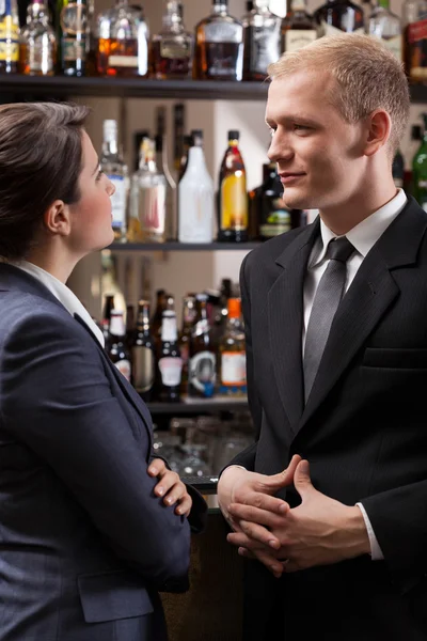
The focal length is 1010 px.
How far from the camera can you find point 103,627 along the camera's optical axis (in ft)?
3.87

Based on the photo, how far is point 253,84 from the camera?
10.1 feet

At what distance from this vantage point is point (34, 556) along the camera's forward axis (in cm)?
117

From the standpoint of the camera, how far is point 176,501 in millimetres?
1253

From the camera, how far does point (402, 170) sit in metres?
3.29

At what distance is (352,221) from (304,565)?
480 millimetres

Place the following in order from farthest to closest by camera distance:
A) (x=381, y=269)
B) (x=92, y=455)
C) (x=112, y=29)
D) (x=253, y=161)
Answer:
(x=253, y=161) > (x=112, y=29) > (x=381, y=269) > (x=92, y=455)

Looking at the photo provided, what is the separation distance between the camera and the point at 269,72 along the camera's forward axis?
147cm

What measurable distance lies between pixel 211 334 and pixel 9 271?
2.17 meters

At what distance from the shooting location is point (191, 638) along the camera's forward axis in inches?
61.6

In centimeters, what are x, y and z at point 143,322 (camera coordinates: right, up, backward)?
(-23, -1, -329)

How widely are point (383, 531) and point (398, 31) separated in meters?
2.31

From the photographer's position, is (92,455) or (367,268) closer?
(92,455)

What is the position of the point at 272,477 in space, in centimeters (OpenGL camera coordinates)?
(8, -21, -135)

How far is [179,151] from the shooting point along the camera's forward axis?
3.63 meters

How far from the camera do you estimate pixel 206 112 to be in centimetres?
452

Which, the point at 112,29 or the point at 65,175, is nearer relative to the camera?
the point at 65,175

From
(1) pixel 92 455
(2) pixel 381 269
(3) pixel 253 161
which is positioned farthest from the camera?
(3) pixel 253 161

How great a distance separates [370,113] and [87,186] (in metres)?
0.42

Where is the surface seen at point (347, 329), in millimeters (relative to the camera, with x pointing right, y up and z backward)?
(179, -12, -1349)

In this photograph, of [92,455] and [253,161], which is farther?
[253,161]

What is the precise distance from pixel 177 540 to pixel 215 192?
2235 millimetres

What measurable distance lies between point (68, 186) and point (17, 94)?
1986 millimetres
